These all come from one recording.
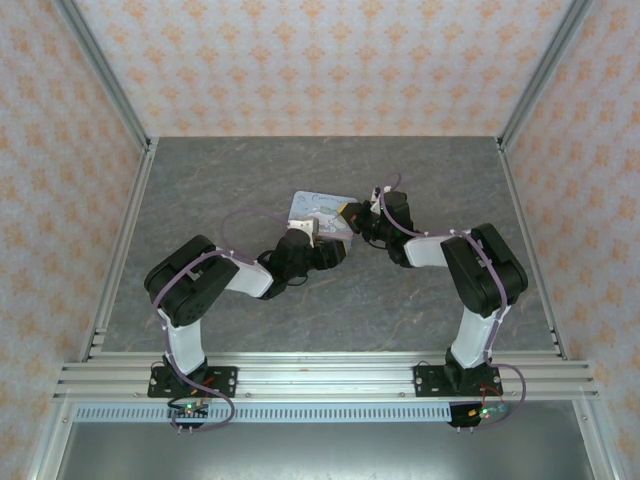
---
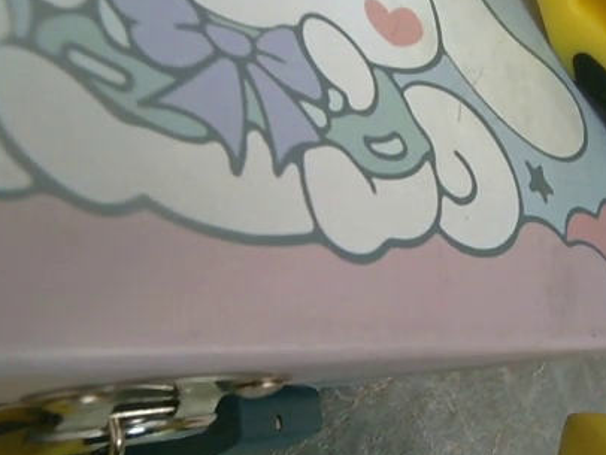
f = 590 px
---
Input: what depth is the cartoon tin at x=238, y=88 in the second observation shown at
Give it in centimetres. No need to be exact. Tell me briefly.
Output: I'd estimate 5 cm.
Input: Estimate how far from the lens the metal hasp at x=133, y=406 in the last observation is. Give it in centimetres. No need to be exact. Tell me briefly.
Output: Estimated at 6 cm.
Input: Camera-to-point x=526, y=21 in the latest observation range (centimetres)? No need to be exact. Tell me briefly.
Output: 9 cm, roughly.
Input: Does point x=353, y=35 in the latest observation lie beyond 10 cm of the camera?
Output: No.
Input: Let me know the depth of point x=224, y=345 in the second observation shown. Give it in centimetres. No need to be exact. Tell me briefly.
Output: Point x=224, y=345 in the second observation shown sits about 5 cm away.
